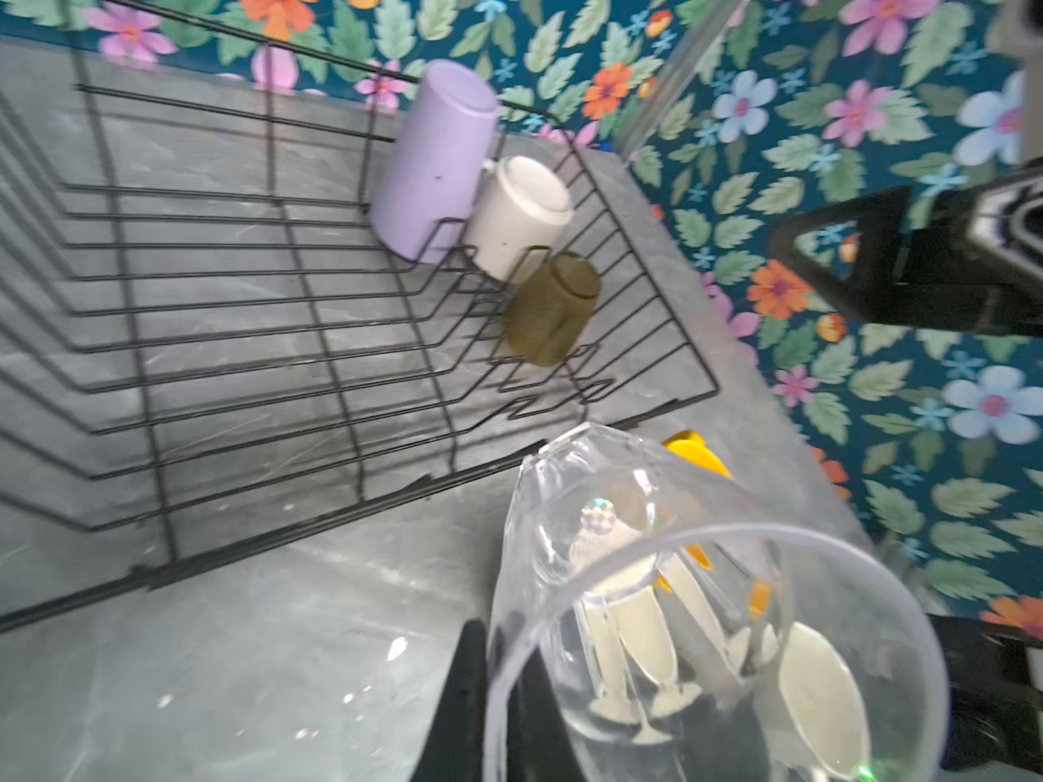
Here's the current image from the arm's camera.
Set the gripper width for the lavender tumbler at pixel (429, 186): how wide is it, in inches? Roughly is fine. 3 in
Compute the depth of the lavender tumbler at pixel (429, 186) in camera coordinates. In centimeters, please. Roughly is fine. 35 cm
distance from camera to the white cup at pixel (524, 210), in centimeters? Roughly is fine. 39 cm
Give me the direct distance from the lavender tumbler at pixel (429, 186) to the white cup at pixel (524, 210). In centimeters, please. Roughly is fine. 9 cm
